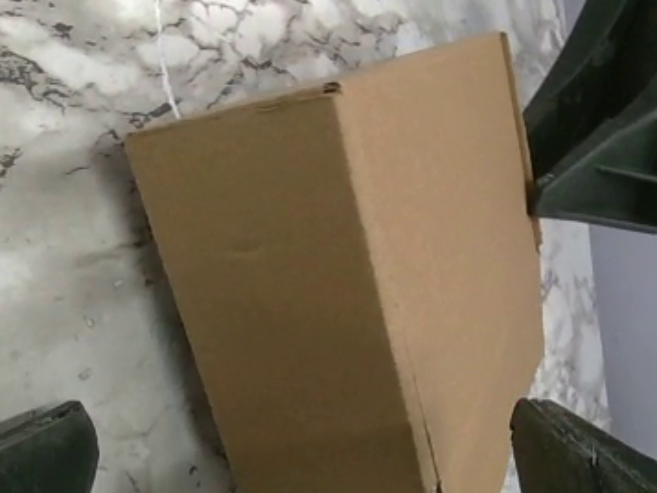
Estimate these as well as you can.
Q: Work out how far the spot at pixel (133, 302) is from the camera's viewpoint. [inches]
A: 6.7in
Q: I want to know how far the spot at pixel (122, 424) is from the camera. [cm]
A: 16.3cm
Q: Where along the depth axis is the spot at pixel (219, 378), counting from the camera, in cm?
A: 16.9cm
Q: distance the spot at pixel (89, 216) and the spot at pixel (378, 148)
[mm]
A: 66mm
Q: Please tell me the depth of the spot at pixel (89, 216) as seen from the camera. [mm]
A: 164mm
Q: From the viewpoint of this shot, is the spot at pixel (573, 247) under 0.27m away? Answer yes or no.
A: no
